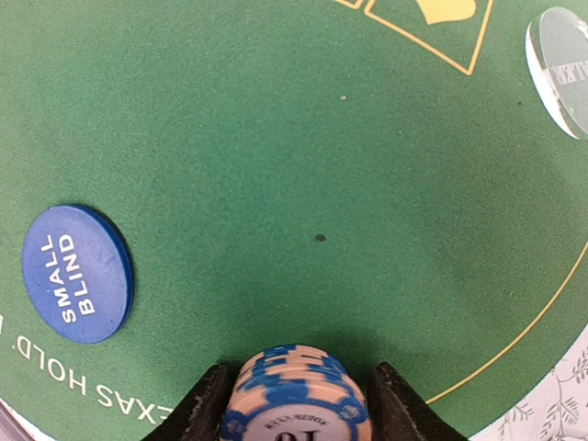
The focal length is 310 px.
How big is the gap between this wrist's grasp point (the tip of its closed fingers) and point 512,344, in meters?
0.084

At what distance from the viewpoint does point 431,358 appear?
94mm

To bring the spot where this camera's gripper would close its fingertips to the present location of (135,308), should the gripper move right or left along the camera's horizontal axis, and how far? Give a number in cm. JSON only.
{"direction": "left", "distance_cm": 5.2}

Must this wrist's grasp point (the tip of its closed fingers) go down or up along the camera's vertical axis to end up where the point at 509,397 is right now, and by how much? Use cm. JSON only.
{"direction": "down", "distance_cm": 2.5}

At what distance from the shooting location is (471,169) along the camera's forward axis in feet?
0.292

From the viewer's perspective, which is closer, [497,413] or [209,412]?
[209,412]

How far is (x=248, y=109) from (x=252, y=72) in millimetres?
12

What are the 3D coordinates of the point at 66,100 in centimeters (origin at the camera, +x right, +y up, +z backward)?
(-7.7, 4.0, -8.1)

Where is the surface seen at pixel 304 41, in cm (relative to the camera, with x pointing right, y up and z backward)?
(0.3, 5.3, -8.4)

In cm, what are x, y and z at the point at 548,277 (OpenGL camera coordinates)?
(10.0, -2.3, -9.4)

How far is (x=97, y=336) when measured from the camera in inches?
3.35

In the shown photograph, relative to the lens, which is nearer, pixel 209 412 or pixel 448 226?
pixel 209 412

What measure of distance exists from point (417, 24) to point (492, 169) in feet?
0.178

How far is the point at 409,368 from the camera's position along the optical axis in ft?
0.308

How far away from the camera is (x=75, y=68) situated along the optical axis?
0.263ft

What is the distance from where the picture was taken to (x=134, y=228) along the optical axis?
86 millimetres

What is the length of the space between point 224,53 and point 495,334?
0.133 metres

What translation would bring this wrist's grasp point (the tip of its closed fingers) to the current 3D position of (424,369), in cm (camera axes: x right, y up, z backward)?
(4.3, 0.0, -0.1)

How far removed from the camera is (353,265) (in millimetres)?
90

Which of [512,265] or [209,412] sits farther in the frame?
[512,265]

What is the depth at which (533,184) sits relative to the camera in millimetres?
91

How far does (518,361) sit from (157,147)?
0.155 meters

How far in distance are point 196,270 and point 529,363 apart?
0.449 feet

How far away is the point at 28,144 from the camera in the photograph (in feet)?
0.267
